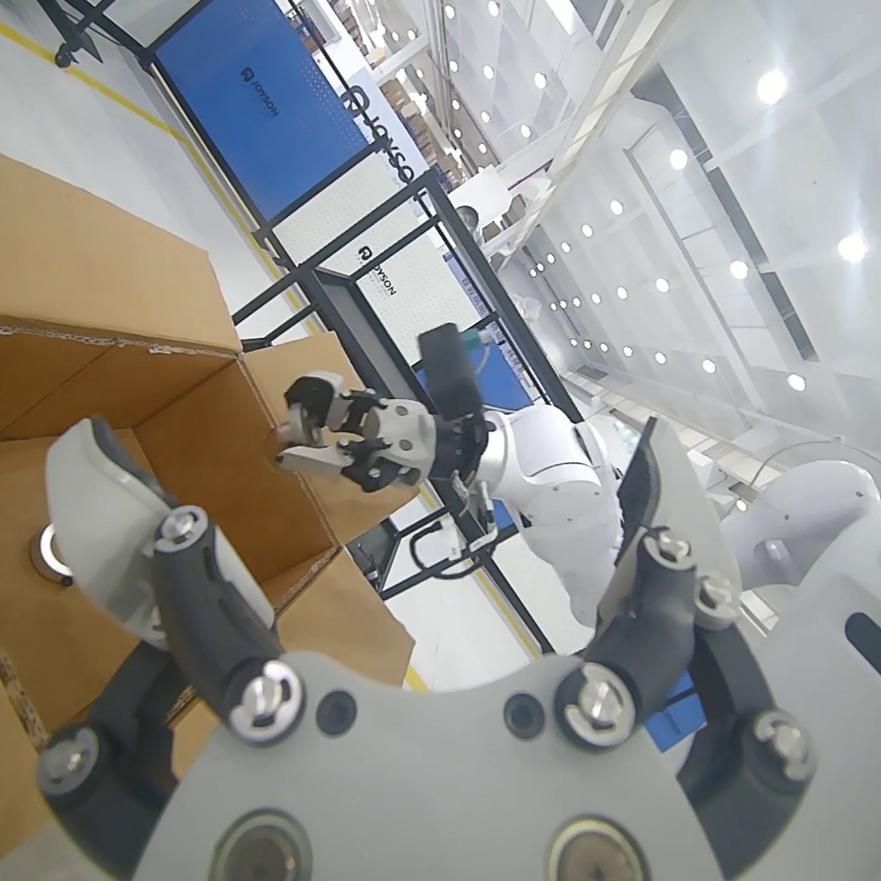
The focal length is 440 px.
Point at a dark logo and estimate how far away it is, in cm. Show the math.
Location: (252, 84)
Opposite edges: (243, 69), (274, 117)
Span in pixels = sqrt((274 - 243)^2 + (117 - 69)^2) = 57 px
Real span ≈ 38.3 cm
Depth = focal length * real span / span in pixels = 440 * 38.3 / 57 = 295.6 cm
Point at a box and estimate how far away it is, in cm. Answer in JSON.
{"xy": [28, 306], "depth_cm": 24.4}
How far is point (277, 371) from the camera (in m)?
0.481
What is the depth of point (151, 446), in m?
0.473
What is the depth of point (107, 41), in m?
2.518
